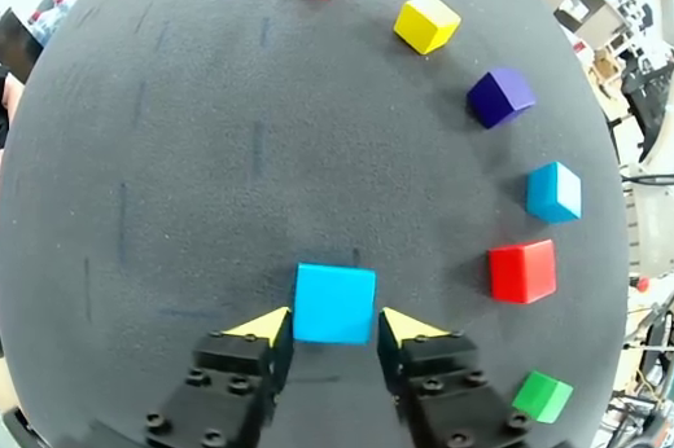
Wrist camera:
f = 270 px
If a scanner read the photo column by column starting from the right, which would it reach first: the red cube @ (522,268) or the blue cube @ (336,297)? the red cube
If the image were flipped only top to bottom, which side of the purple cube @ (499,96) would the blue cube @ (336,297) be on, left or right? left
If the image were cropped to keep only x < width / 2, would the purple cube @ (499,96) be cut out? yes
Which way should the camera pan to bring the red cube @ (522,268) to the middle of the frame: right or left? right
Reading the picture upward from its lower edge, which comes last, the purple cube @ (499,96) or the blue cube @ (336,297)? the purple cube
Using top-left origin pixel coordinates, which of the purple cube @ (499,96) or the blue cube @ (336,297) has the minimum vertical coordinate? the purple cube
